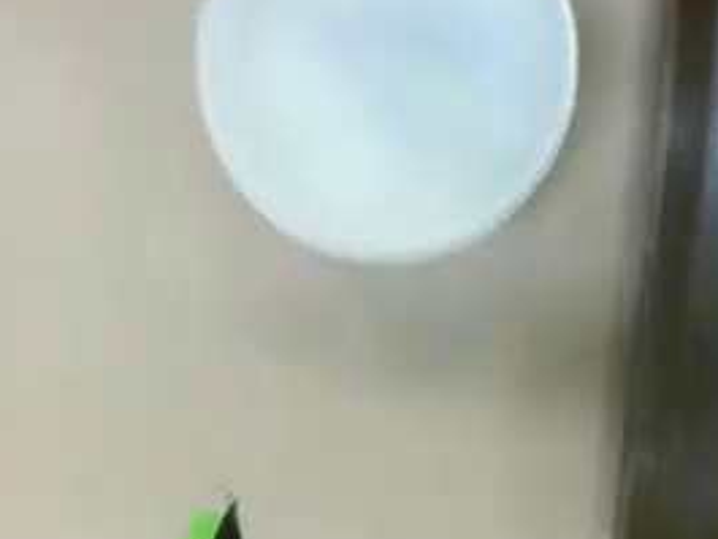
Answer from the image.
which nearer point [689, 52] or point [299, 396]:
point [689, 52]
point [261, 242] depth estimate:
34.8 centimeters
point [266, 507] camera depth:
36.6 centimeters
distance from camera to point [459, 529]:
34.8 centimeters
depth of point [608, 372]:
32.5 centimeters
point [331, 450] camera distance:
35.5 centimeters
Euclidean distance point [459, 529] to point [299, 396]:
7.5 centimeters
